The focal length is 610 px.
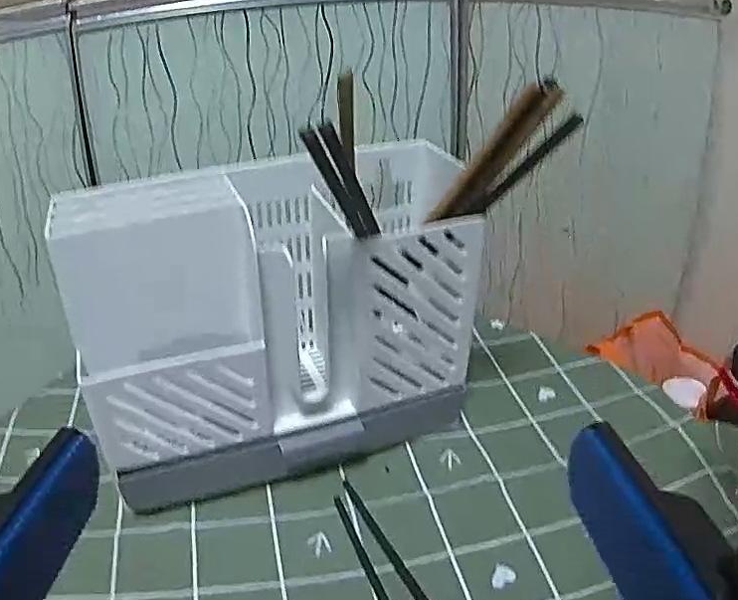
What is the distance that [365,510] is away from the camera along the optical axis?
1.163 feet

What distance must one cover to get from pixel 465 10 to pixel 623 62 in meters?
0.242

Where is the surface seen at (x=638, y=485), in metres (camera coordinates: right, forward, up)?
(0.044, 0.090, -0.030)

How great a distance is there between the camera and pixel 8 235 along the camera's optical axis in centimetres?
66.8

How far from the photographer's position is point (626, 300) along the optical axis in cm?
92.9

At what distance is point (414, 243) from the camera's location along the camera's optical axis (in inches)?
13.04

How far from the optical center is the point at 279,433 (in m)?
0.361

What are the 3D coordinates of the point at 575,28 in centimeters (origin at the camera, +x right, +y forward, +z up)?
(26.7, 69.1, 33.9)

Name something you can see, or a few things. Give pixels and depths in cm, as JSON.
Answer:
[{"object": "white utensil holder", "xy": [271, 309], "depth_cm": 32.2}]

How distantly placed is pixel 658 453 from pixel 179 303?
1.084 feet

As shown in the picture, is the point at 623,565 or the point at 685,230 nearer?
the point at 623,565

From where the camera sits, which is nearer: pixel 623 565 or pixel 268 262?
pixel 623 565

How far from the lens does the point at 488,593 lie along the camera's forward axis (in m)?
0.305

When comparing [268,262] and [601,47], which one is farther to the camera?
[601,47]

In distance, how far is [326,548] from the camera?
1.092 ft

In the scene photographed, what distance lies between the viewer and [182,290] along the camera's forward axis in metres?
0.309

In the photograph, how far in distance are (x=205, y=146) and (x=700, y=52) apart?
0.710 meters

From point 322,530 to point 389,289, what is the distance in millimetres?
148
